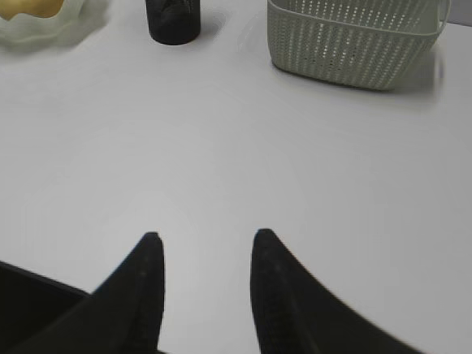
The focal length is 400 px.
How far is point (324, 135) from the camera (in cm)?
46.1
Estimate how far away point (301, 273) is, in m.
0.093
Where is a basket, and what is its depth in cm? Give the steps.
Position in the image: (351, 40)
Edges: (268, 45), (433, 45)
Span in pixels = 433 - 268 = 165 px
True span ~ 18.7 cm
Distance = focal length * true span / span in pixels = 400 * 18.7 / 165 = 45.3 cm
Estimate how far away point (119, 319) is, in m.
0.074
